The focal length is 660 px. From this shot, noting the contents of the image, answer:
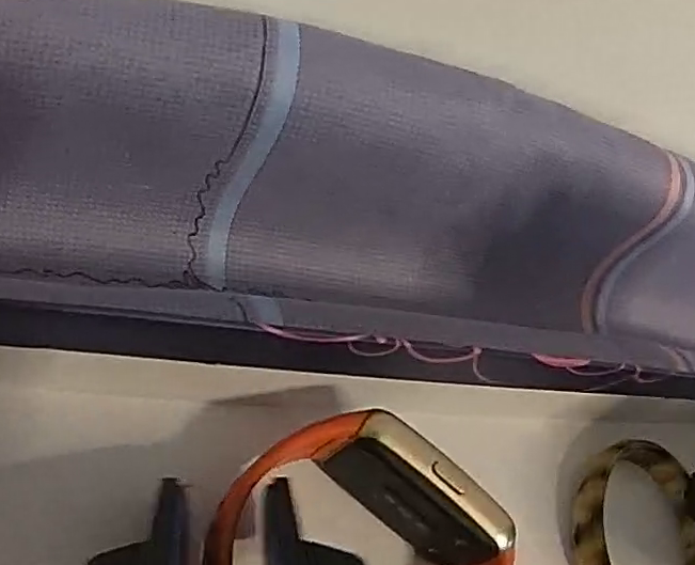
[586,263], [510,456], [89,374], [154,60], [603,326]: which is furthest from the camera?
[603,326]

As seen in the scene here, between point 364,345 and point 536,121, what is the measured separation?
110 mm

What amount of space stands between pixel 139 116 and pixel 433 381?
0.093 m

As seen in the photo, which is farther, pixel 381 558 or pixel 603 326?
pixel 603 326

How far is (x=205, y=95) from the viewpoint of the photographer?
15.3 cm

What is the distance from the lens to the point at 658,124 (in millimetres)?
231

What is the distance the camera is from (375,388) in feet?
0.468

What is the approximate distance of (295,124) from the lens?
0.166 metres

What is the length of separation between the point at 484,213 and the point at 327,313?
95 millimetres

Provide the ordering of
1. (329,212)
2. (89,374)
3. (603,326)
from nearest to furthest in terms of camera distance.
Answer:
(89,374)
(329,212)
(603,326)

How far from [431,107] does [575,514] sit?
0.391 feet

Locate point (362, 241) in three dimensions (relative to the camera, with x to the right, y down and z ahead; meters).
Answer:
(0.005, -0.013, 0.203)

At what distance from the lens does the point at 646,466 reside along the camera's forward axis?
19.2 centimetres

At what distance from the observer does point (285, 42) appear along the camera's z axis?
0.521 feet

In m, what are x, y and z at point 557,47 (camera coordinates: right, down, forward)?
(0.069, -0.074, 0.193)

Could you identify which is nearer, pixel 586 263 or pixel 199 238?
pixel 199 238

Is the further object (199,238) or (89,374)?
(199,238)

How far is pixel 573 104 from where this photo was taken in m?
0.214

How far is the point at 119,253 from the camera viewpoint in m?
0.179

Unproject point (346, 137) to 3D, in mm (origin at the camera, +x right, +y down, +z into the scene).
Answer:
(0, -39, 174)

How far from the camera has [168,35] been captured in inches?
5.73

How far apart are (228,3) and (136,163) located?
48 millimetres

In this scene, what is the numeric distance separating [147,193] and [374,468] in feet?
0.304
